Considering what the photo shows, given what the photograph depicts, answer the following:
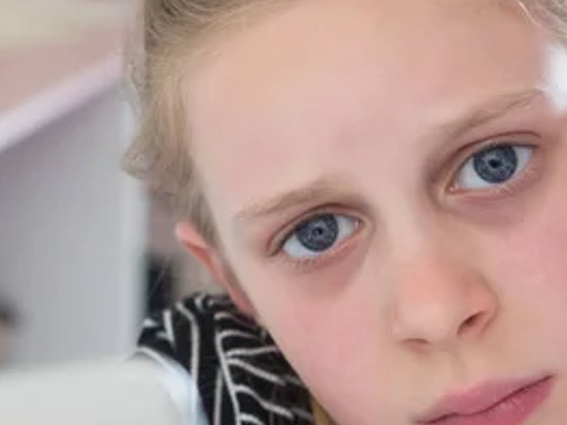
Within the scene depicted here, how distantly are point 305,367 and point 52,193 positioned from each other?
3.74 feet

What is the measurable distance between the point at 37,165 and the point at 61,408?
147 centimetres

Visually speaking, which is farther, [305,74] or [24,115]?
[24,115]

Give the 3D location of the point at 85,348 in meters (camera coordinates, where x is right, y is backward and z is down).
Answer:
(-0.24, -1.76, 0.17)

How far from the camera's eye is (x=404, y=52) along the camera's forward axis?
0.63m

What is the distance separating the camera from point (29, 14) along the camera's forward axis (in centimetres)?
223

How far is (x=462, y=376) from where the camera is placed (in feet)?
2.07

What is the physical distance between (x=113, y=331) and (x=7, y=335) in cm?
14

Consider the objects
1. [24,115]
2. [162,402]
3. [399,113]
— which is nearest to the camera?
[162,402]

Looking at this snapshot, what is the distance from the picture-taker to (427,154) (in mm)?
631

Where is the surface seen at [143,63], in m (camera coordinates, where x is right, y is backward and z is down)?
(-0.08, -0.79, -0.08)

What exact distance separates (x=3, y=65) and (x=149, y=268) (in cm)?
35

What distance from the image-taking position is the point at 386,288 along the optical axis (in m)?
0.64

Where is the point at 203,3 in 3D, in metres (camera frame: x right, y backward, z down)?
(-0.04, -0.72, -0.10)

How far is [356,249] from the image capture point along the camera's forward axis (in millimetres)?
661

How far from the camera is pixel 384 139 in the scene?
0.63 meters

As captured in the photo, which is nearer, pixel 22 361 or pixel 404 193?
pixel 404 193

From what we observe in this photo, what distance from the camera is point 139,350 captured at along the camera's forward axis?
0.85 m

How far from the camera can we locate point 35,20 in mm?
2243

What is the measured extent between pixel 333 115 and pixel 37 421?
274 mm

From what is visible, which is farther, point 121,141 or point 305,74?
point 121,141

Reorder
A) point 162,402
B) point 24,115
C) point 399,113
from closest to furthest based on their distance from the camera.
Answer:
point 162,402
point 399,113
point 24,115

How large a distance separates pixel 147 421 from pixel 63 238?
1.43 metres
